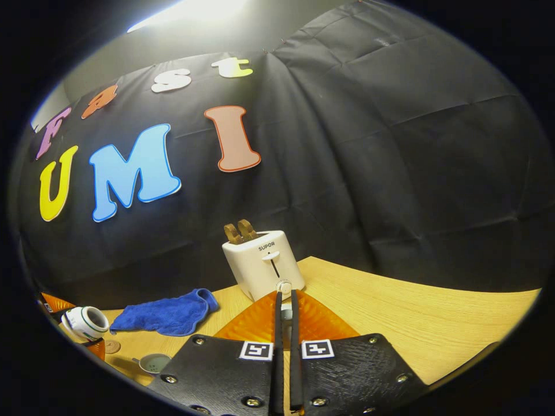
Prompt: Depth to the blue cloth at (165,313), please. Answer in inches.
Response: 13.4 in from the camera.

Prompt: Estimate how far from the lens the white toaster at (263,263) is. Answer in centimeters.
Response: 34.8 cm.

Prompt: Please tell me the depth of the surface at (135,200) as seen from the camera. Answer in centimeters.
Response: 47.1 cm from the camera.

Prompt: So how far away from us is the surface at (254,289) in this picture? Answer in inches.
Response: The camera is 13.6 in from the surface at (254,289).

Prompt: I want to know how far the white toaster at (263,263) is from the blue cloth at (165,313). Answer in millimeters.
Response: Somewhere around 329 mm.

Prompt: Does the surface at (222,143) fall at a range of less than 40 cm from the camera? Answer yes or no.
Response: No

